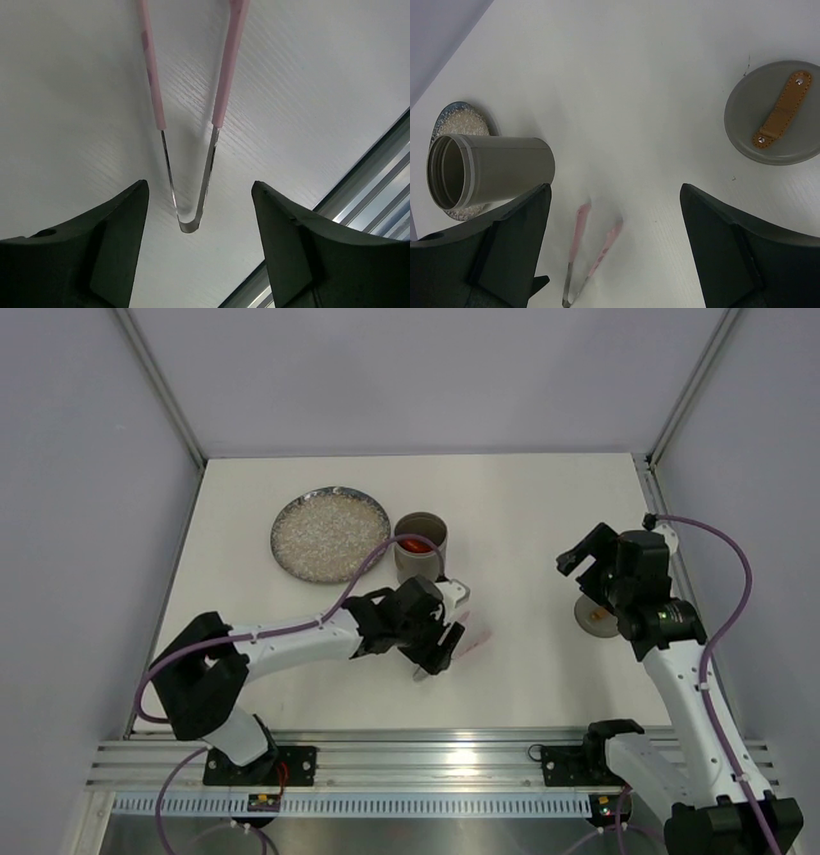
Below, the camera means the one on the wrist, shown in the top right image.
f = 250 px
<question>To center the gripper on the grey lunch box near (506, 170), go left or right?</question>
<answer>left</answer>
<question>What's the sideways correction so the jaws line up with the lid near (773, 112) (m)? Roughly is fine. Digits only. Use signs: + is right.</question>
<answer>0.16</answer>
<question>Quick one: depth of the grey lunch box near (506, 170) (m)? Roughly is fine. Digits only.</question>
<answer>0.36</answer>
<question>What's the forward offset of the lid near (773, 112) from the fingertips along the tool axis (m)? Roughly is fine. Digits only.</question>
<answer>0.11</answer>
